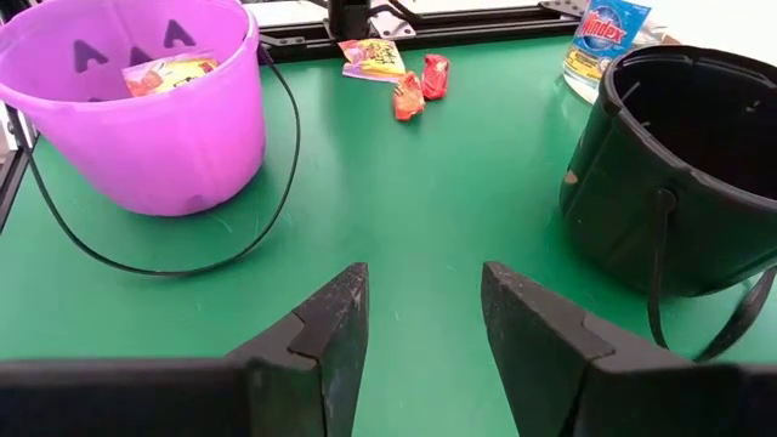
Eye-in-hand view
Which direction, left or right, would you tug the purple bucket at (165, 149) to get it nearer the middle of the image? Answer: right
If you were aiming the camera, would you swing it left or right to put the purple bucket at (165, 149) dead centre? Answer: left
